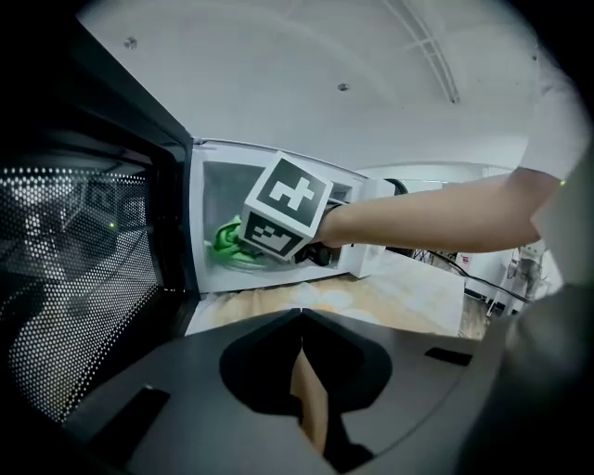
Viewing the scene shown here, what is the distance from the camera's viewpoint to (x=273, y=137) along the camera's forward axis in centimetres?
368.2

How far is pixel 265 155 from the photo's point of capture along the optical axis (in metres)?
0.195

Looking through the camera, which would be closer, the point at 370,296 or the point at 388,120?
the point at 370,296

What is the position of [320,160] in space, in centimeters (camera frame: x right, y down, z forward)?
(3.9, -14.0, 23.4)

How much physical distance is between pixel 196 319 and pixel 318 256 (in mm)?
194

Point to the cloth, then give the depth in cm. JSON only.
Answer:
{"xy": [225, 243], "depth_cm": 23.1}

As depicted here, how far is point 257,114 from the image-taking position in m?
2.789

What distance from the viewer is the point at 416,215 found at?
110 millimetres

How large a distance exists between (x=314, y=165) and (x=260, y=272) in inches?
8.58

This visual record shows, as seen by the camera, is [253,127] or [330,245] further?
[253,127]

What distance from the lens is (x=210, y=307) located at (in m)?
0.178

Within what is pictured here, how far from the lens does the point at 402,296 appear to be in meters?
0.274

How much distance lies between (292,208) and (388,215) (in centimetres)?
9.5

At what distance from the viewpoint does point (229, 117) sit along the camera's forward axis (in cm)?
278.1

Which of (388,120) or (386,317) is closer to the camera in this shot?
(386,317)

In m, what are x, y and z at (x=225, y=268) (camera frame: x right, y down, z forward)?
(-0.127, 0.054, 0.226)

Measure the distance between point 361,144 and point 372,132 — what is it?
0.398 m

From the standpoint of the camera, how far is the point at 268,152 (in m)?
0.196
